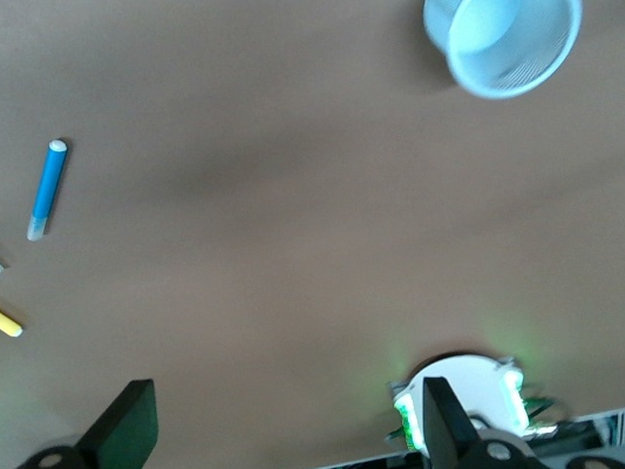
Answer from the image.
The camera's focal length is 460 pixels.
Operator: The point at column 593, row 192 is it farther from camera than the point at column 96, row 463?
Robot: Yes
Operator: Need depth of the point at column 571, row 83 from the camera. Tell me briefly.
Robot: Around 0.422 m.
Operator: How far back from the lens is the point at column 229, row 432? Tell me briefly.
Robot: It's roughly 0.763 m from the lens.
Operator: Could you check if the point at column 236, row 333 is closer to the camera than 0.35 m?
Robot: No
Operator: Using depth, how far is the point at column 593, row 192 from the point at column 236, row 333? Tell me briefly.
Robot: approx 0.471 m
